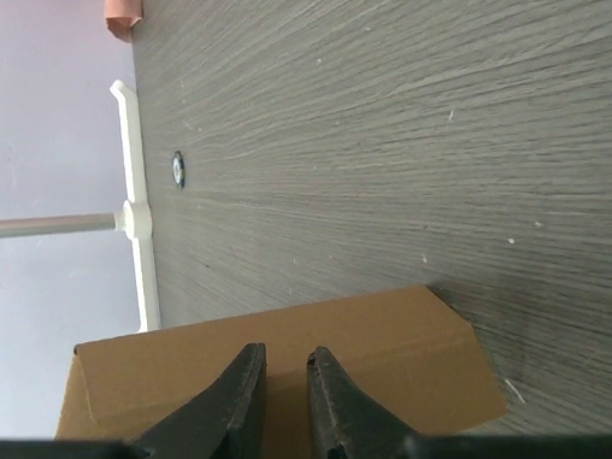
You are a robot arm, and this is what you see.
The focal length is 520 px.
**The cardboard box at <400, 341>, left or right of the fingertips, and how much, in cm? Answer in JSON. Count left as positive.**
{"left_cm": -3.8}

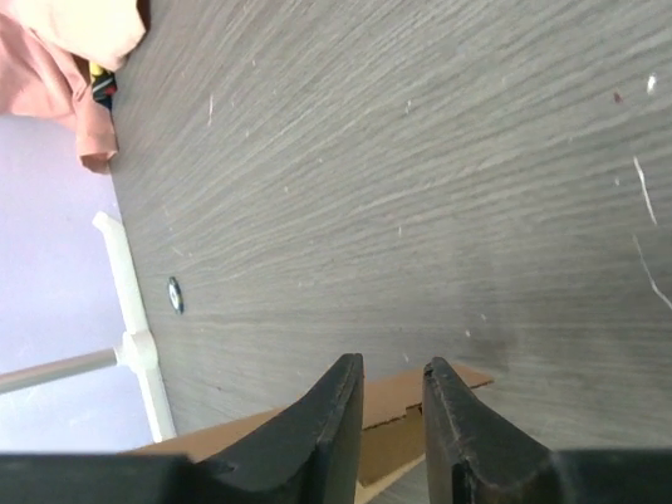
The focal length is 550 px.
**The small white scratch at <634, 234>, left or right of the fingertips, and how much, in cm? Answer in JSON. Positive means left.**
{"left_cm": -6.3}

